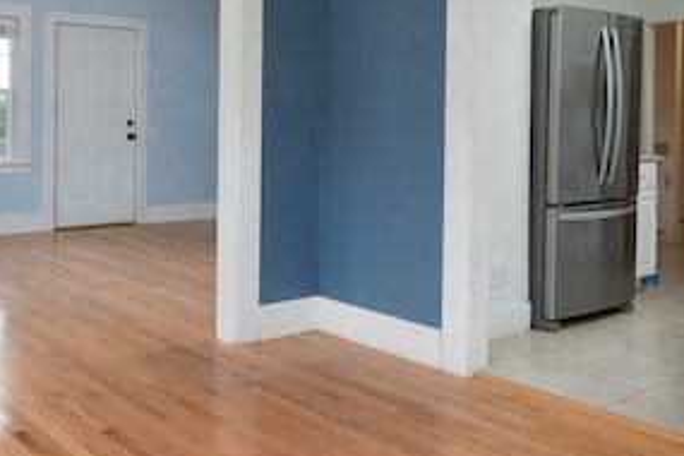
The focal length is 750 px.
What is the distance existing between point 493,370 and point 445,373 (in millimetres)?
224

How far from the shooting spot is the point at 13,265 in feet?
18.1

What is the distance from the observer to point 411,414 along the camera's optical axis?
3.25 meters

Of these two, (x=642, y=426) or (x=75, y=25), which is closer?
(x=642, y=426)

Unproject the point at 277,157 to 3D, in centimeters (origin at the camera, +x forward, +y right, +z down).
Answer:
(402, -36, -38)

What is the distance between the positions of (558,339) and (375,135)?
1.49 meters

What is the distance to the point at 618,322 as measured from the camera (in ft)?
16.0

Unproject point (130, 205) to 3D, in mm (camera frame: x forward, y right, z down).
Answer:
(7830, -2278, -233)

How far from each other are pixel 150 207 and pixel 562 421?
221 inches

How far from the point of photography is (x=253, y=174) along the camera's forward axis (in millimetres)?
3909

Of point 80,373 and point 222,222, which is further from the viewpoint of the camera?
point 222,222

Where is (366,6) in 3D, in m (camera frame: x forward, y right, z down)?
(3.96, 0.12, -1.18)

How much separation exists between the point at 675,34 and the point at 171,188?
567 centimetres

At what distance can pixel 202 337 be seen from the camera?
4.03 m

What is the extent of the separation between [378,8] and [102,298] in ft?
8.15

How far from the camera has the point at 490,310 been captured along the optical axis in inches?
173

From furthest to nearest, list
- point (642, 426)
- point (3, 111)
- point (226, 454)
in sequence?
point (3, 111) → point (642, 426) → point (226, 454)

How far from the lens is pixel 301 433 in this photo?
2942mm

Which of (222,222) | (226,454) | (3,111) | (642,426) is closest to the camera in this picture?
(226,454)

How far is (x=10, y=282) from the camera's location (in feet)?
16.3

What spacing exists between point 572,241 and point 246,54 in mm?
2127

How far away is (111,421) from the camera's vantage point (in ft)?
9.39

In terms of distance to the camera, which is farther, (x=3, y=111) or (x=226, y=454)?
(x=3, y=111)
